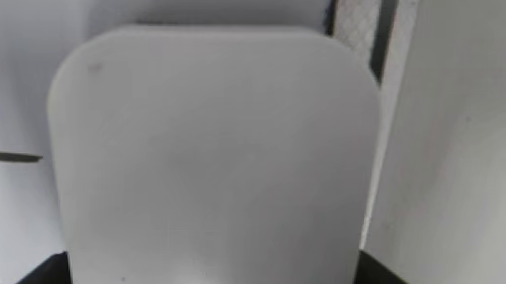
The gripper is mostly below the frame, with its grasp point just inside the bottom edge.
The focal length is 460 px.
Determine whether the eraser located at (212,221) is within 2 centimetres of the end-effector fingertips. no
